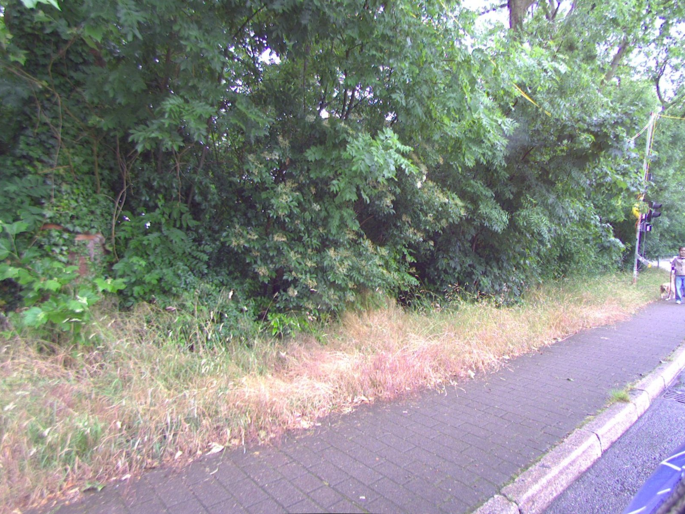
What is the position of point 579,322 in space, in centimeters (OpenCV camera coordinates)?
(422, 112, 767)

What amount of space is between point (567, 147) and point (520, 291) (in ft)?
13.5

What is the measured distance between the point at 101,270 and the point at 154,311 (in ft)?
2.10

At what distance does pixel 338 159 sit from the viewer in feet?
14.2

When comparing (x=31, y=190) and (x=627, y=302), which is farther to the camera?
(x=627, y=302)

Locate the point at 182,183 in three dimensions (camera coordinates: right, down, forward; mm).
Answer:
(-1695, -745, 4448)

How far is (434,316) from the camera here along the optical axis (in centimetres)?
665

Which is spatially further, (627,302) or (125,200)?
(627,302)

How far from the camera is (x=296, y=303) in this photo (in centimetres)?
491

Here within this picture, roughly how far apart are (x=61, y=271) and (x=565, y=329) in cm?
734

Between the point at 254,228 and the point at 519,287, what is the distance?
7.26 m

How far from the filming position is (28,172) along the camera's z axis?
3.70 meters

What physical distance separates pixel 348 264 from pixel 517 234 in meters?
4.83

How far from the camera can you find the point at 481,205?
6644mm

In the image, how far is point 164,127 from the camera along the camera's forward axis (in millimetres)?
3444

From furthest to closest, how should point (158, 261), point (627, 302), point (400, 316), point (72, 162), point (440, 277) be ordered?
1. point (627, 302)
2. point (440, 277)
3. point (400, 316)
4. point (158, 261)
5. point (72, 162)

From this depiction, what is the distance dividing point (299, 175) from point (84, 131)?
7.02ft

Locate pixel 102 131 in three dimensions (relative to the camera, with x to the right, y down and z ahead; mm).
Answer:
(-2273, -1142, 3970)

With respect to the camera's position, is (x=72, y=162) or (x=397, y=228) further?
(x=397, y=228)

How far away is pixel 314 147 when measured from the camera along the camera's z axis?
14.4 ft

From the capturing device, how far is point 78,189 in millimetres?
3916

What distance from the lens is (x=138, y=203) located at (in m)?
4.30

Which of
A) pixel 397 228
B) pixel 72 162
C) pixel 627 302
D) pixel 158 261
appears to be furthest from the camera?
pixel 627 302
